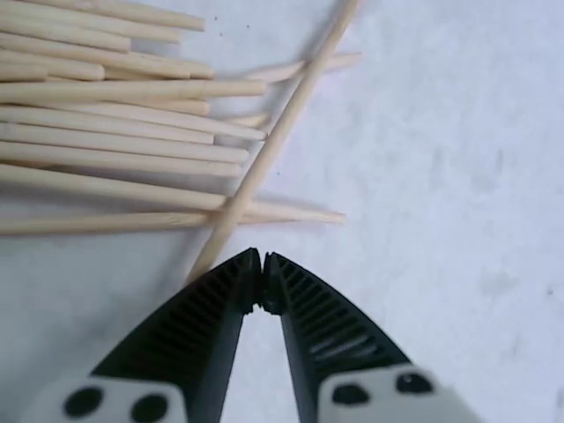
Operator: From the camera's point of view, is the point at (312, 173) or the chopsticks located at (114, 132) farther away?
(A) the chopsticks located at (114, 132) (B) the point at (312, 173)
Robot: B
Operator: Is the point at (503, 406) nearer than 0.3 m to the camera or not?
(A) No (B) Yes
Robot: B
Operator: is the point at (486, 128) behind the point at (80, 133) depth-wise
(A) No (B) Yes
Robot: B
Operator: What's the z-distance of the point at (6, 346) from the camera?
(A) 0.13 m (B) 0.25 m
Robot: A
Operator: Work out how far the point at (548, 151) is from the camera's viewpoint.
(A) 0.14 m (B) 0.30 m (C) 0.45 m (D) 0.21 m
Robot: D
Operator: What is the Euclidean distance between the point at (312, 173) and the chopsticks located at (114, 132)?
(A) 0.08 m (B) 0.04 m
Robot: A
